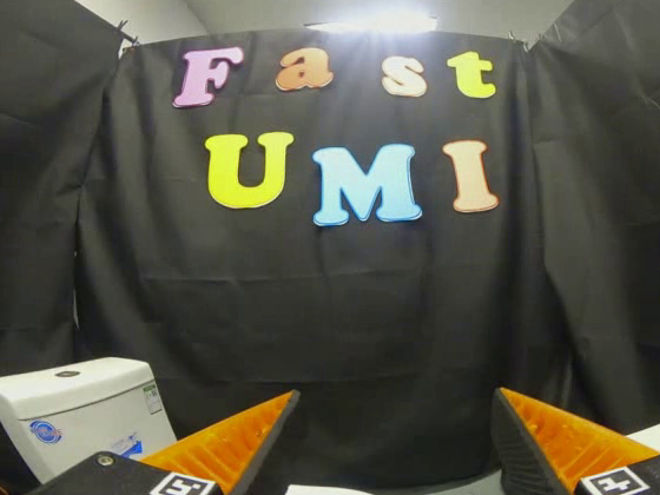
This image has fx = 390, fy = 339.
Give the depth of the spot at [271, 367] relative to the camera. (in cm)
Approximately 117.7 cm.
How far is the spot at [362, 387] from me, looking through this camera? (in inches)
Its depth is about 44.8 in.
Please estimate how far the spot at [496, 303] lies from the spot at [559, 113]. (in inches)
The distance is about 32.5 in.
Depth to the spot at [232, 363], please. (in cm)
Roughly 119.0 cm.
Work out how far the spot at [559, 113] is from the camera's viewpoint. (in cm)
I'd estimate 114.3 cm.
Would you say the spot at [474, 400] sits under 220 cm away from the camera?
yep
